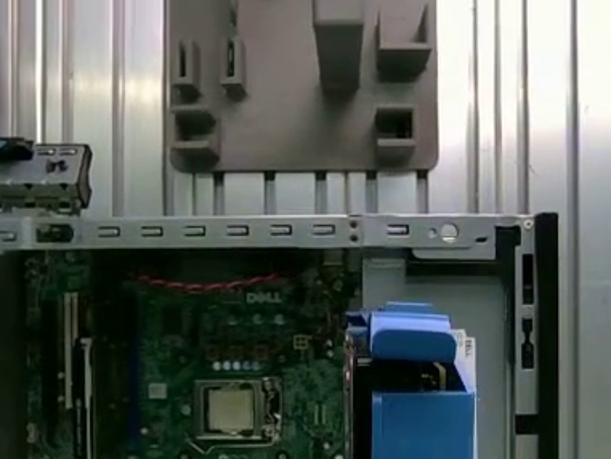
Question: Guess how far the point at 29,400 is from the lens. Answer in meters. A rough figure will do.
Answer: It's 0.48 meters away.

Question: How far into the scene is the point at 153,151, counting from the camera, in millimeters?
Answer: Around 511 millimeters.

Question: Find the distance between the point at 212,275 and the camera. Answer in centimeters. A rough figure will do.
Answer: That's 34 centimeters.

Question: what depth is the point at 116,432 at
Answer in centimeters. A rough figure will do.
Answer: Estimated at 44 centimeters.

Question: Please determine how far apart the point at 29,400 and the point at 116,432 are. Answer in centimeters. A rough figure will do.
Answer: That's roughly 9 centimeters.

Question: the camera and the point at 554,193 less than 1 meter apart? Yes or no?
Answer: yes

